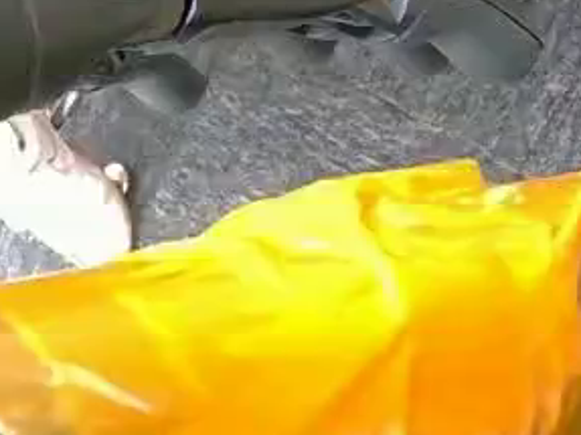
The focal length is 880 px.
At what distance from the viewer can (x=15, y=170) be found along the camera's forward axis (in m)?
1.04

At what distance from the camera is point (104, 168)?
1.18 m

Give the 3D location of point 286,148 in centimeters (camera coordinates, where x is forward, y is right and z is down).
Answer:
(102.3, -0.5, -7.8)

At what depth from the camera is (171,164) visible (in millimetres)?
1127

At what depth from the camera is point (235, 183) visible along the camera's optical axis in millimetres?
1054

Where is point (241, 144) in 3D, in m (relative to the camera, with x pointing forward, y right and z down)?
(1.064, -0.058, -0.086)

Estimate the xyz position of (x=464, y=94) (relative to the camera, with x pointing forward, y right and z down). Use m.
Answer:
(0.898, 0.176, -0.124)

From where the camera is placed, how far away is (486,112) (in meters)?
0.88

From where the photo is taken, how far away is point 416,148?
917mm

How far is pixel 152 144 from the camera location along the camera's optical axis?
1.16m

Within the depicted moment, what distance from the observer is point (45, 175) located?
105.3 cm

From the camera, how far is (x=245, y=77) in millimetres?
1089
